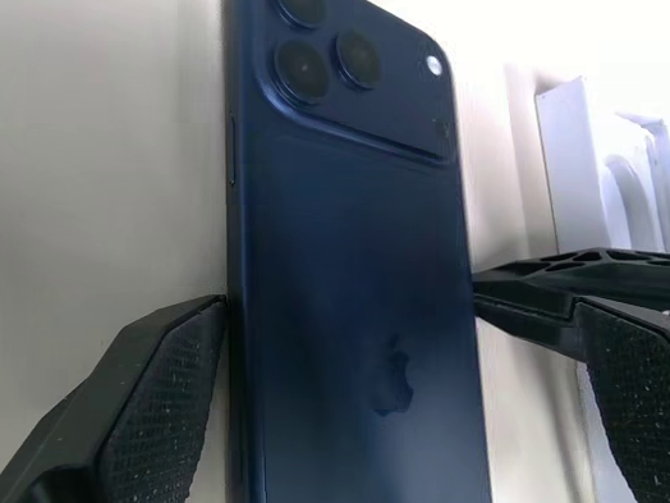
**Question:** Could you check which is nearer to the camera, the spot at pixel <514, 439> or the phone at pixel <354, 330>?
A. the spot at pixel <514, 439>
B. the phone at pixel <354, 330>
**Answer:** B.

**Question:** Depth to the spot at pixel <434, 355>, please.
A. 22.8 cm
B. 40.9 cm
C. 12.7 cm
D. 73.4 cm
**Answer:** C.

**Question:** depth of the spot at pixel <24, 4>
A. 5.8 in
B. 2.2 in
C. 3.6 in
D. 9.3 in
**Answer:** C.

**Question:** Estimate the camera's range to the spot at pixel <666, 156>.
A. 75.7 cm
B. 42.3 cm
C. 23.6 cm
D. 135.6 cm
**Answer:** C.

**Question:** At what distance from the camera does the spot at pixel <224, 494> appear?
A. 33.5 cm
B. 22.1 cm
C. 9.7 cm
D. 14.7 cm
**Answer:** C.

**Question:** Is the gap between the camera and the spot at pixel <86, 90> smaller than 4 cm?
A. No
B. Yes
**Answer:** A.

